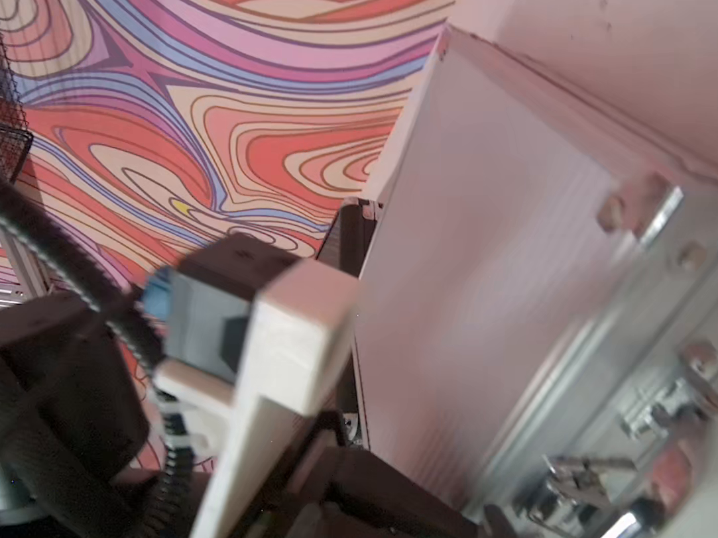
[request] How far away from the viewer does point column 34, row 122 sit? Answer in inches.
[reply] 23.2
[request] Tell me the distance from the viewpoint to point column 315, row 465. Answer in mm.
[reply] 164
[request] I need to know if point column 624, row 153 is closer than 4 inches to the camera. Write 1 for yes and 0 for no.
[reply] 0
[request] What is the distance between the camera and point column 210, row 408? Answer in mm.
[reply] 127
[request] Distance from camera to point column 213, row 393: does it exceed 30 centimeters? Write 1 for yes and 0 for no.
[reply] 0
